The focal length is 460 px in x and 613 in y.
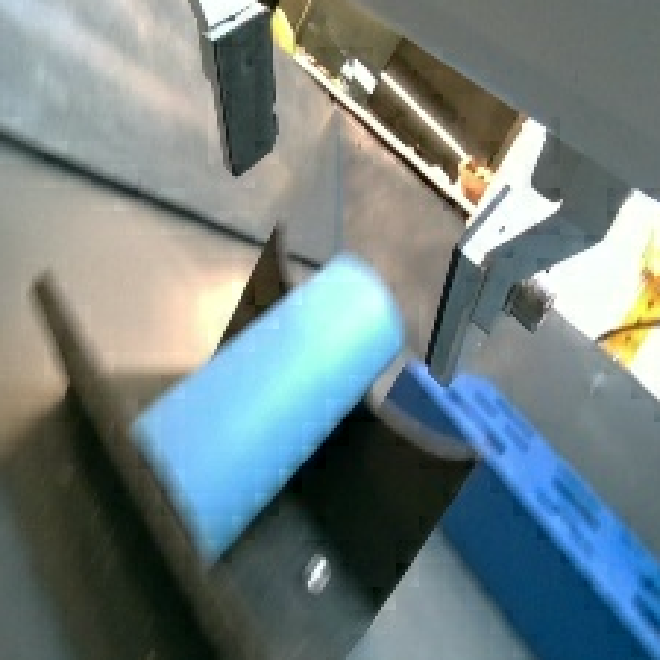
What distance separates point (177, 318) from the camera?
26.5 cm

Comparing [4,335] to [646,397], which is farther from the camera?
[646,397]

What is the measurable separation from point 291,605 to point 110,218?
0.23 meters

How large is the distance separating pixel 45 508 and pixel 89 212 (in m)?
0.19

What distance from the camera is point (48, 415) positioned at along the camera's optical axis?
0.513 feet

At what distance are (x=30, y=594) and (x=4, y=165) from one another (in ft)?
0.71

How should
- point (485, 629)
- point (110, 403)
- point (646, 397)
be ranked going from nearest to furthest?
point (110, 403) → point (485, 629) → point (646, 397)

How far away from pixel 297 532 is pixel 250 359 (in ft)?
0.22

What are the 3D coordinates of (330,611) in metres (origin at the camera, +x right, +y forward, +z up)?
(0.000, 0.171, -0.079)

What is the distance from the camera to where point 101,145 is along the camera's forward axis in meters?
0.32

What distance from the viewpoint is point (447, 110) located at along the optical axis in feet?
7.73

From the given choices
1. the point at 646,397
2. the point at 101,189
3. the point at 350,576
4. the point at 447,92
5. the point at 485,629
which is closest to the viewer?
the point at 350,576

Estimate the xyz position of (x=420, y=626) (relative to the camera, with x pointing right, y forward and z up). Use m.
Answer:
(0.042, 0.214, -0.104)

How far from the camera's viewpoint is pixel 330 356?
0.536 feet

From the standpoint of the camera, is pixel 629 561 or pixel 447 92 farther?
pixel 447 92

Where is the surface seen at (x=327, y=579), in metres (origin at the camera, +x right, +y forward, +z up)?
(-0.001, 0.176, -0.072)

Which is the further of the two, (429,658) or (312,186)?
(312,186)

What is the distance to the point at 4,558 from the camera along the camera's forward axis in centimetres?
11.6

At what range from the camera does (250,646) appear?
10.0 cm

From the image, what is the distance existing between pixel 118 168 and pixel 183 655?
0.28 metres

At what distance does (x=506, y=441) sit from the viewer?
0.35 metres

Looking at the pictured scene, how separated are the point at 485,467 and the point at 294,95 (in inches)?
17.41

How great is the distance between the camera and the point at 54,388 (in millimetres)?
166
